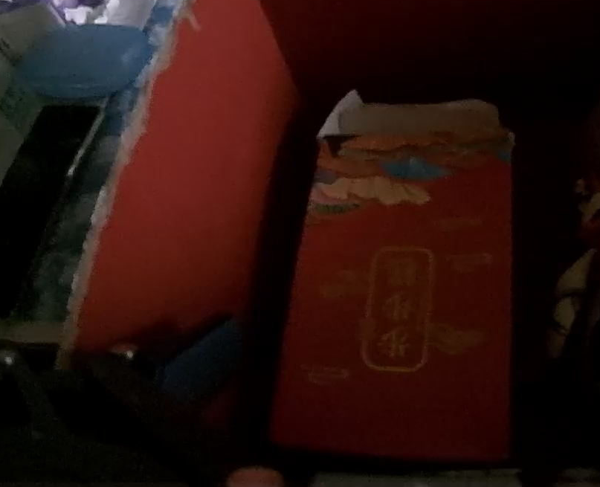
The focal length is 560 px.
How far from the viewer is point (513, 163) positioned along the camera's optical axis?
8.58 inches

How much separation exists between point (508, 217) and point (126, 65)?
300mm

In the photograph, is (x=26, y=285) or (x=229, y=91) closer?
(x=229, y=91)

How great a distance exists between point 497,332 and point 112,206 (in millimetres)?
125

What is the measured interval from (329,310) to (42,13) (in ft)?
1.262

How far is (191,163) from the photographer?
177mm

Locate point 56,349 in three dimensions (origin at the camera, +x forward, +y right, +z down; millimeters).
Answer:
(305, -149, 66)

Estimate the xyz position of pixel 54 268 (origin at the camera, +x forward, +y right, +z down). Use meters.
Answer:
(0.332, -0.161, 0.020)

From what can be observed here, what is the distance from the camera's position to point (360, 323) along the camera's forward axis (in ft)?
0.623

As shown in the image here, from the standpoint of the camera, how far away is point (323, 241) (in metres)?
0.209

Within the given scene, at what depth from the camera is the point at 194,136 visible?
17.7cm

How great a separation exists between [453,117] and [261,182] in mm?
86

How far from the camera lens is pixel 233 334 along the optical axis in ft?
0.469

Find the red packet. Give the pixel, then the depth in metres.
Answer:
(403,279), 0.192 metres

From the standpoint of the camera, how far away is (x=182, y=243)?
6.79 inches

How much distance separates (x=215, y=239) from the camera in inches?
7.65

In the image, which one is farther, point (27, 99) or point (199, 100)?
point (27, 99)

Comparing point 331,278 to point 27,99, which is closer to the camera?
point 331,278
